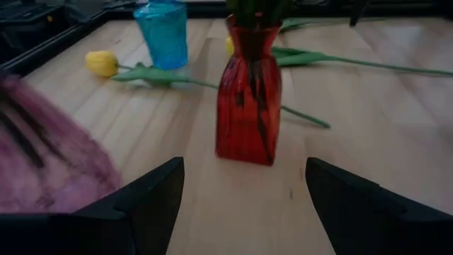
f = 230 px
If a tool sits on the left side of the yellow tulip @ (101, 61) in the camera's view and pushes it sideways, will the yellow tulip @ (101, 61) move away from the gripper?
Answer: No
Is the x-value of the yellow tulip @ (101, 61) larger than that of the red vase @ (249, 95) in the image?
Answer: No
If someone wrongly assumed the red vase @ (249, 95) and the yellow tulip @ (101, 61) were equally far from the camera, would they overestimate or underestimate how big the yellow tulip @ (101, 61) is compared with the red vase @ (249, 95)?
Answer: Underestimate
